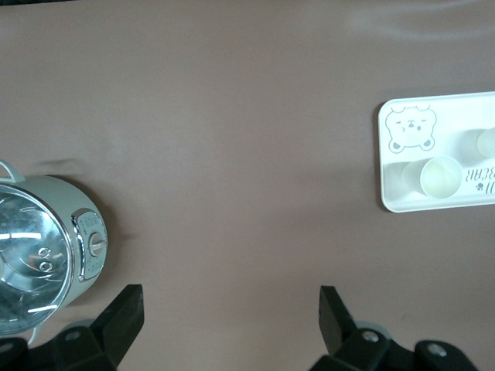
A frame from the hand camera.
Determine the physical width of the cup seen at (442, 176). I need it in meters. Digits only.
0.068

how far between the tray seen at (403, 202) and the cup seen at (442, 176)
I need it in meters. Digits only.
0.093

